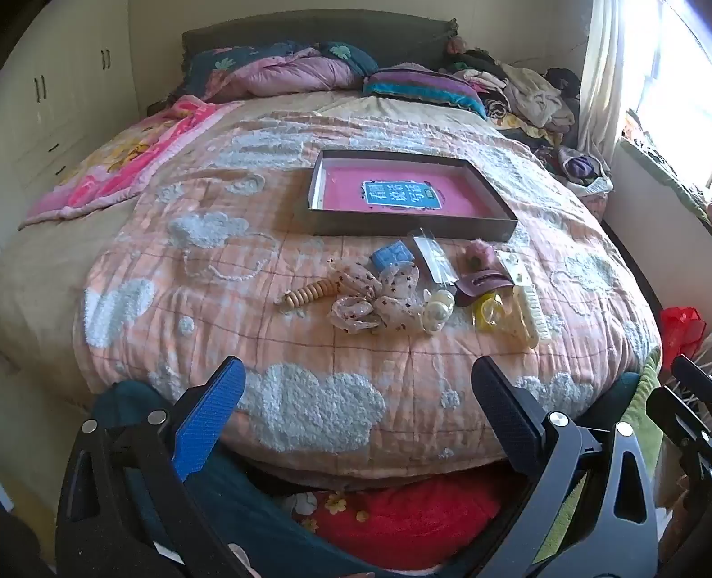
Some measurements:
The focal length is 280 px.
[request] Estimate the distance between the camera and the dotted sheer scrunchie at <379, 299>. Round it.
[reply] 27 cm.
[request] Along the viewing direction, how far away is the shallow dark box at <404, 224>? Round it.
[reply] 35 cm.
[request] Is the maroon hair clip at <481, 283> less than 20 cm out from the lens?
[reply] No.
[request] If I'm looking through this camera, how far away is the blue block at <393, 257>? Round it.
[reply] 31 cm.
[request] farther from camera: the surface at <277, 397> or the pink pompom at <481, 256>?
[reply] The pink pompom at <481, 256>.
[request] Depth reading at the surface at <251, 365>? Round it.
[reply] 25 cm.
